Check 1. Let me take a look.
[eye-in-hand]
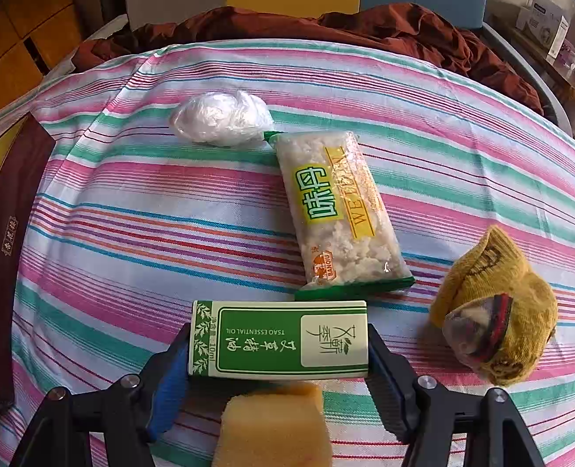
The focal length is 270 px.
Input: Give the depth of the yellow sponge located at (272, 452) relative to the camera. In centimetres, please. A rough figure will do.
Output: 6 centimeters.
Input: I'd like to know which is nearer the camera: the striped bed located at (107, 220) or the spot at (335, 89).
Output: The striped bed located at (107, 220).
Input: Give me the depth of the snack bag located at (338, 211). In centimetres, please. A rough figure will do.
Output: 13 centimeters.
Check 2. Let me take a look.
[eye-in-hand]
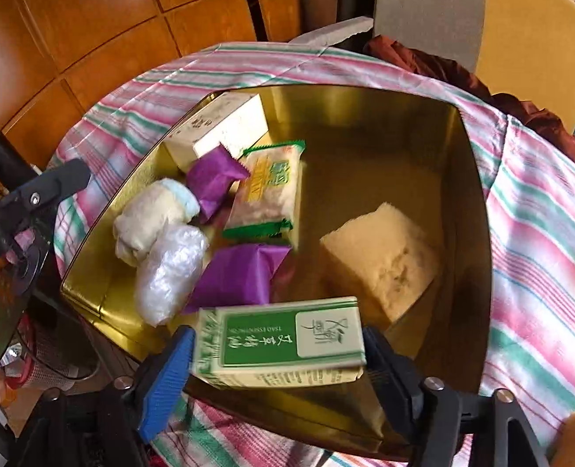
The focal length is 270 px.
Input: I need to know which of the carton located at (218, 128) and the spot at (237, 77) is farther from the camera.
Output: The spot at (237, 77).
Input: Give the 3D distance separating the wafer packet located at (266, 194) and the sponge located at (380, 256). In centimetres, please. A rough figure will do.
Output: 10 centimeters.
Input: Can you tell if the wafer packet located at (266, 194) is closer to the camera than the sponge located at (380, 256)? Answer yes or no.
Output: No.
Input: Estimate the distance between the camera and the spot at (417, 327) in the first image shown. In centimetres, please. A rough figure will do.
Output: 12 centimeters.
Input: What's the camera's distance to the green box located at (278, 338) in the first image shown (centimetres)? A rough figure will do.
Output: 10 centimeters.
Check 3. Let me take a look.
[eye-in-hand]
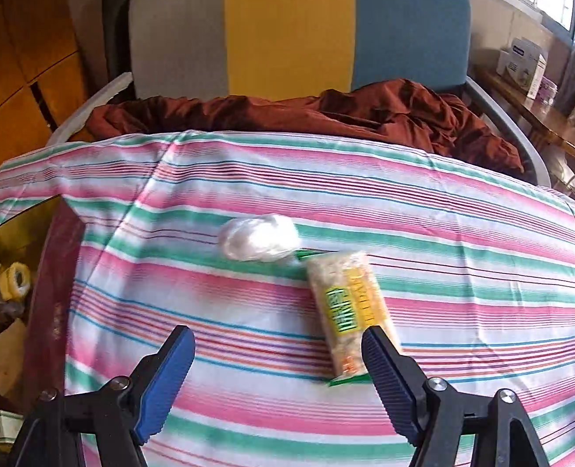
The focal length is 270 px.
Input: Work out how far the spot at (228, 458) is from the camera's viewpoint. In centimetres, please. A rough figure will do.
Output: 13 centimeters.
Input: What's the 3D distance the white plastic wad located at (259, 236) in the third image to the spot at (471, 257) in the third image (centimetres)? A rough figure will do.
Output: 21 centimeters.
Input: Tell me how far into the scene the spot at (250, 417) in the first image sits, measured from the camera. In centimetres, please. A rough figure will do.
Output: 7 centimeters.
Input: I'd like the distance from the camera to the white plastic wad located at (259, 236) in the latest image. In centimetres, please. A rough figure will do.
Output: 19 centimeters.
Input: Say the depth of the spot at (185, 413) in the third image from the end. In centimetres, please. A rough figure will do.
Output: 10 centimeters.
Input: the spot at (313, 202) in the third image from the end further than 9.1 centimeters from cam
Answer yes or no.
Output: Yes.
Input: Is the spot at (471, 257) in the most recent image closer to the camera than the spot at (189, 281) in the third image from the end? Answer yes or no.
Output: No.
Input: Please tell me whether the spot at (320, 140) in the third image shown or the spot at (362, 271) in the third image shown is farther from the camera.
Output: The spot at (320, 140) in the third image shown.
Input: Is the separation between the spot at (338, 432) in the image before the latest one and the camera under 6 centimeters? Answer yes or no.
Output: No.
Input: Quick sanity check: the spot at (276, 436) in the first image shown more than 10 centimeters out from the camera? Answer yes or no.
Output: No.
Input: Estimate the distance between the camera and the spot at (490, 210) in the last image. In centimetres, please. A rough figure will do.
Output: 27 centimeters.
